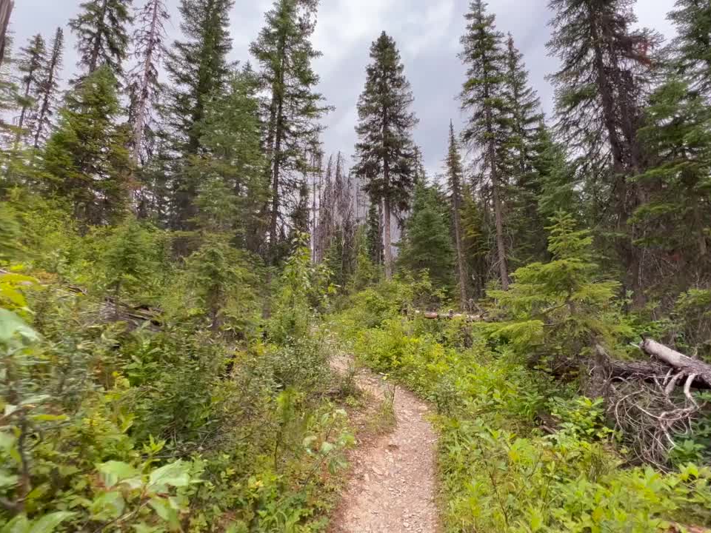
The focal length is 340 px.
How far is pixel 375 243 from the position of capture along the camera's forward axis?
35.5 metres

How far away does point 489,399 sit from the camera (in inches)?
246

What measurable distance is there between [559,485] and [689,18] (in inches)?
573

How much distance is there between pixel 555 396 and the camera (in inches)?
226

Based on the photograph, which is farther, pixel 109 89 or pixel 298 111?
pixel 298 111

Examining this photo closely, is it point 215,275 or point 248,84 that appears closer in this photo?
point 215,275

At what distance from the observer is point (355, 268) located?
86.0 ft

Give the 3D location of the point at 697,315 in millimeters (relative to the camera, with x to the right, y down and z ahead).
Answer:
(8101, 1168, 7724)

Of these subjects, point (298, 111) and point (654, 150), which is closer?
point (654, 150)

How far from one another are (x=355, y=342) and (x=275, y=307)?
4577 mm

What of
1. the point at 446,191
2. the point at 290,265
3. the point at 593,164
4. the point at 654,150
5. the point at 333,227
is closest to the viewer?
the point at 290,265

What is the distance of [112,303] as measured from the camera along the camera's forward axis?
5.26 meters

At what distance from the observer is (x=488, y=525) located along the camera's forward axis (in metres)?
3.48

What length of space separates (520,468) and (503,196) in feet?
51.1

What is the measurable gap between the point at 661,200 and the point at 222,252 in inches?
474

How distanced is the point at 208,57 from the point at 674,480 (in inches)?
892

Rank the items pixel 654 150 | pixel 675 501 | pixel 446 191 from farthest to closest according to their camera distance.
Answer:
pixel 446 191 > pixel 654 150 > pixel 675 501

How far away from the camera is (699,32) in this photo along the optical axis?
395 inches

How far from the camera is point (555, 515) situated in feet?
10.5

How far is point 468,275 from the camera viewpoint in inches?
957

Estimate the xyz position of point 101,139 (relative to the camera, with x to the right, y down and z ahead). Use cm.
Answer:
(-956, -480, 1308)

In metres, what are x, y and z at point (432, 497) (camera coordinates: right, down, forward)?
(1.06, 3.13, 4.55)

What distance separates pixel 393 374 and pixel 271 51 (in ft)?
48.0
